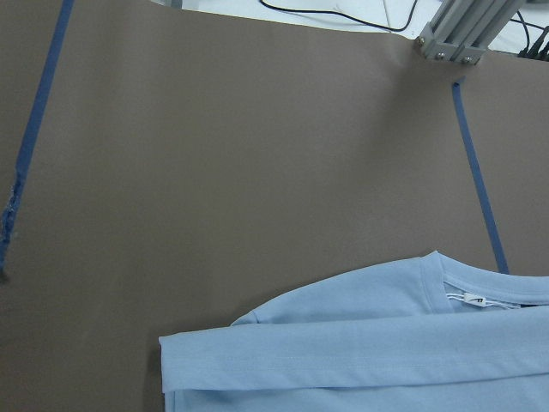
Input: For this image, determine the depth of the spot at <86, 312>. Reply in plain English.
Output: That's 10.7 inches.
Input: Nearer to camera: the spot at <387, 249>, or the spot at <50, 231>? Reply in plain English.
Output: The spot at <50, 231> is closest.
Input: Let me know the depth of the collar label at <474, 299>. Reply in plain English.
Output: I'd estimate 13.0 inches.
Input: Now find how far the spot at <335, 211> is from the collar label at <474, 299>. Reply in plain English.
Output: About 5.3 inches apart.
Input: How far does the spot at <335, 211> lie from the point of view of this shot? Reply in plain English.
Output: Approximately 13.4 inches.
